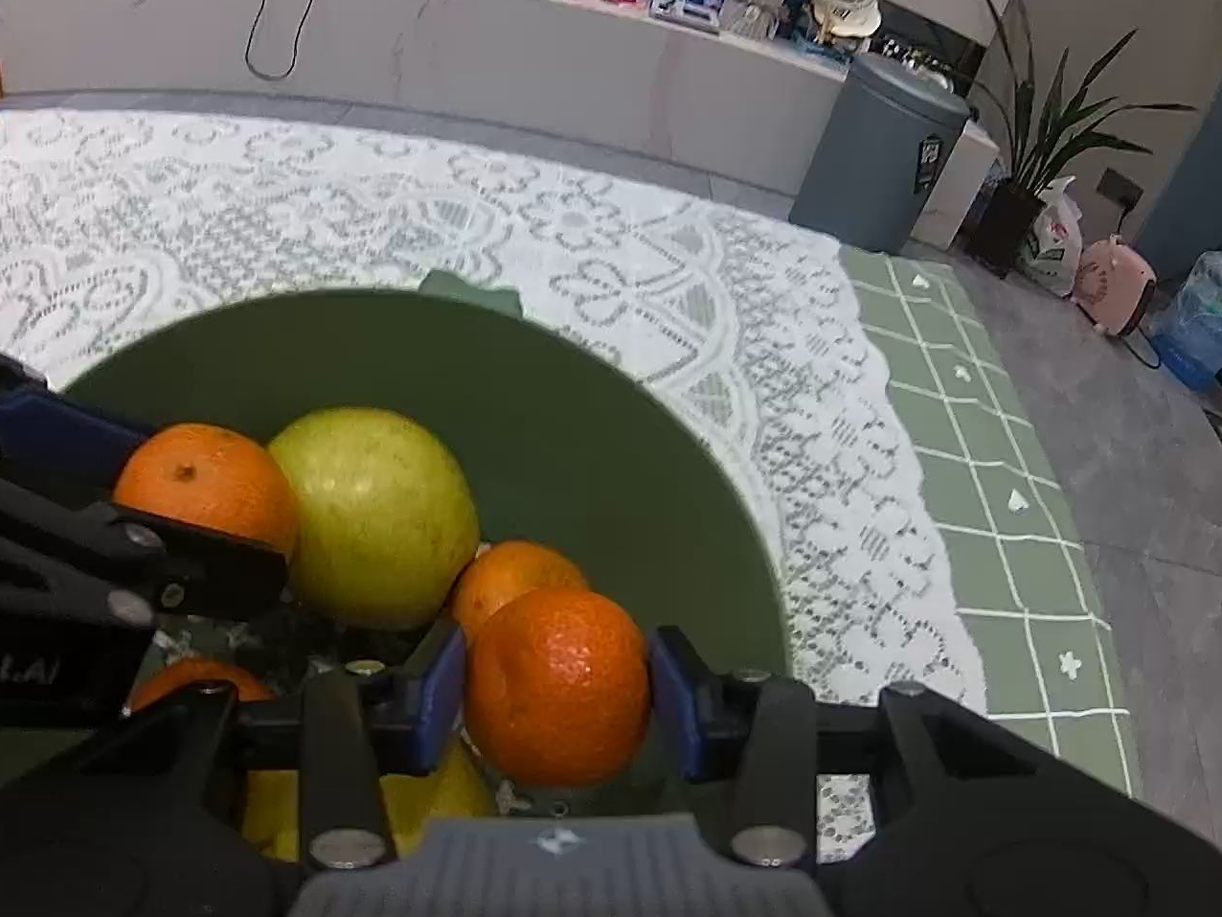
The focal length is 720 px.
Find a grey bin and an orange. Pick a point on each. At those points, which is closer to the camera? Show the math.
Grey bin: pixel (893, 126), depth ~ 108.6 cm
Orange: pixel (557, 693), depth ~ 12.8 cm
Compare the depths: 12.8 < 108.6
Closer to the camera: orange
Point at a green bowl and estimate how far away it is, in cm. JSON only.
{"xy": [573, 459], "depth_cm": 21.0}
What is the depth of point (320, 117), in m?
1.321
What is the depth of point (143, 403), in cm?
17.8
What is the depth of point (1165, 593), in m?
0.919
